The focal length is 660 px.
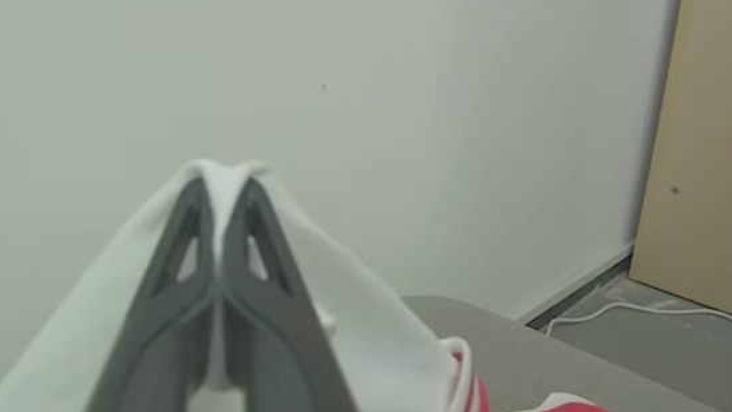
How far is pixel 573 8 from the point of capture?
1.03 metres

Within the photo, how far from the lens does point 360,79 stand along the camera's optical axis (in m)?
0.72

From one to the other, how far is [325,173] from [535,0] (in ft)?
1.43

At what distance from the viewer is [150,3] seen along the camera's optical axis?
497 millimetres

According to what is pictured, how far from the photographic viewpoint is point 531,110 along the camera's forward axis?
1015 millimetres

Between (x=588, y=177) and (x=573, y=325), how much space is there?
25.3cm

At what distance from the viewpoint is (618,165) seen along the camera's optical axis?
1.31m

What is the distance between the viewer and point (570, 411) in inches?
18.04

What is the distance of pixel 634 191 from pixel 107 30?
1.17 m

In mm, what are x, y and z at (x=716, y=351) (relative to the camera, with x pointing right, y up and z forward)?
(539, -223, 1199)

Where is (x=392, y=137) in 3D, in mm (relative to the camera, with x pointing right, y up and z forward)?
(29, 81, 789)

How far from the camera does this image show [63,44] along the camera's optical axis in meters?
0.45

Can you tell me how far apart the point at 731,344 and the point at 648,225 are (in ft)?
0.78

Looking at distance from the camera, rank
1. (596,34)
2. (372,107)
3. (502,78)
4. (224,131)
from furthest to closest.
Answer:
1. (596,34)
2. (502,78)
3. (372,107)
4. (224,131)

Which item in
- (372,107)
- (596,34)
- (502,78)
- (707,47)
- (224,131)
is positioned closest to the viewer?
(224,131)

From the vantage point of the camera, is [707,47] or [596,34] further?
[707,47]

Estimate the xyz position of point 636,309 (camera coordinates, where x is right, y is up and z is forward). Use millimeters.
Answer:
(458, -175, 1297)

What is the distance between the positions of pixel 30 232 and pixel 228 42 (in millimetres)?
239

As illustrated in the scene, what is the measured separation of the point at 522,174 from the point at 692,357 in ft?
1.35

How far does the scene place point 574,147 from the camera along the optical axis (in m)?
1.15

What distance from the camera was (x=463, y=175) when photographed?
0.92m

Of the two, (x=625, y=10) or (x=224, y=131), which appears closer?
(x=224, y=131)

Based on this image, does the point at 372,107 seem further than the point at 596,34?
No
